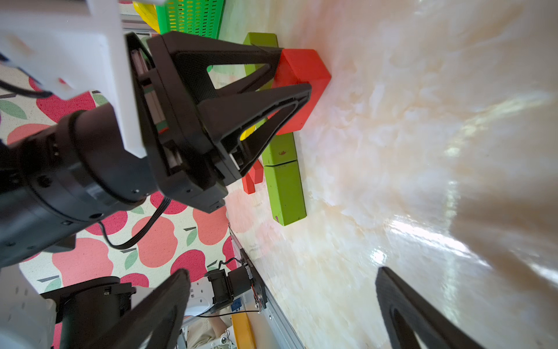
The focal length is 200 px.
How long does the green block at 282,175 measure from end to end?
A: 12 cm
B: 25 cm
C: 6 cm
D: 51 cm
C
Would a ruler show the green block at 282,175 as wider than 8 cm?
A: Yes
B: No
B
Along the viewing direction, how far away is the green block at 282,175?
A: 10 cm
B: 43 cm
C: 20 cm
C
How far is the red block at 301,68 away from the green block at 282,175?
A: 15 cm
B: 10 cm
B
